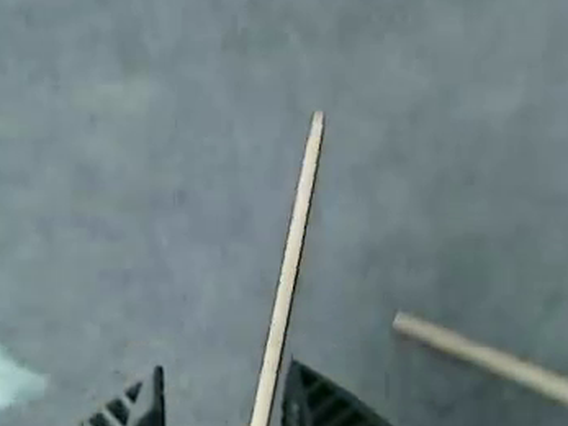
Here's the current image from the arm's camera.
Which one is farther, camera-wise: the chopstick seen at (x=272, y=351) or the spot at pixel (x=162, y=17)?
the spot at pixel (x=162, y=17)
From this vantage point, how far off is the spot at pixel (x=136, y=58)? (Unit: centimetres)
34.9 cm
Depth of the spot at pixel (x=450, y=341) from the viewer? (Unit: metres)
0.266 m
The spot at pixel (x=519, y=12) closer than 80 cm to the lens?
yes
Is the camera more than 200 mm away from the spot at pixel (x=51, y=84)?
yes
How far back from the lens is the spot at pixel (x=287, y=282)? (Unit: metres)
0.283 m
